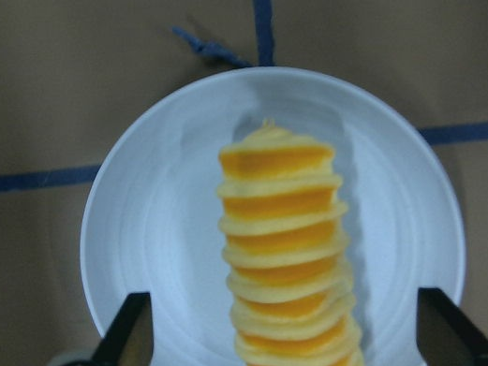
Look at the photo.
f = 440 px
Is the bread near (281, 236) less than 7.7 cm from where the fingers end?
Answer: yep
Checking: how far is the plate near (153, 217) from my camera right now?
Answer: Somewhere near 25.1 cm.
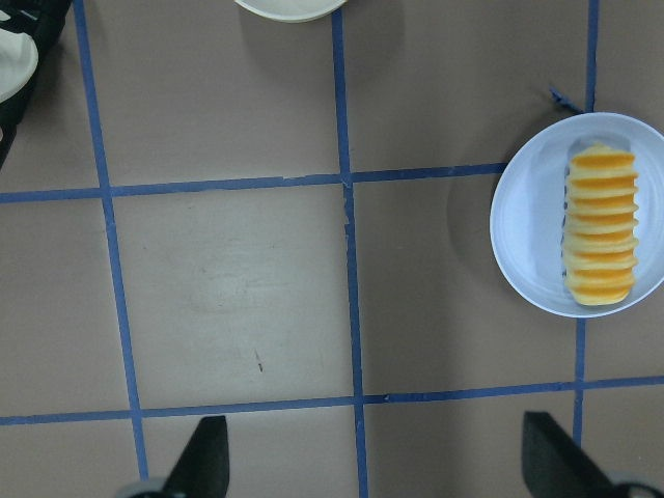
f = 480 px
Is the bread near (600, 230) less than 56 cm from where the fingers end?
Answer: yep
